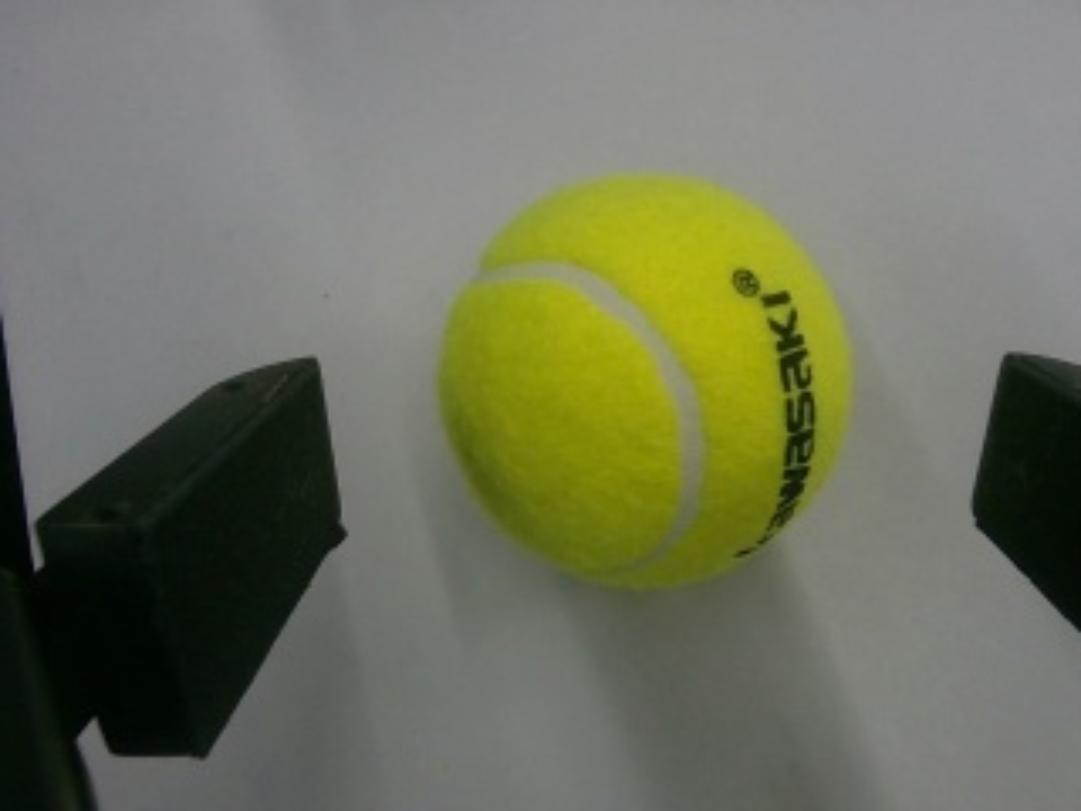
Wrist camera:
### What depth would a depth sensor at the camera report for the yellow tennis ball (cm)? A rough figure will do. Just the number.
9

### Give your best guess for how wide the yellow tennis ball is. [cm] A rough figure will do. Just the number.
6

